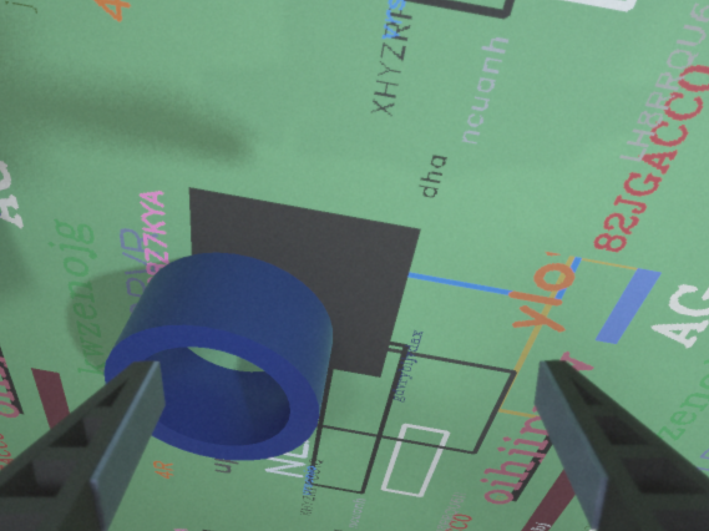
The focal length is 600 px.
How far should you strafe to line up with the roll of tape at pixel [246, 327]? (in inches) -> 1.8 in to the left.
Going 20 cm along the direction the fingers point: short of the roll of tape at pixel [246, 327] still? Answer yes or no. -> No.
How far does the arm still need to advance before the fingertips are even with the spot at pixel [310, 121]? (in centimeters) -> Roughly 13.4 cm.
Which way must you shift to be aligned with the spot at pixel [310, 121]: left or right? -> Left.
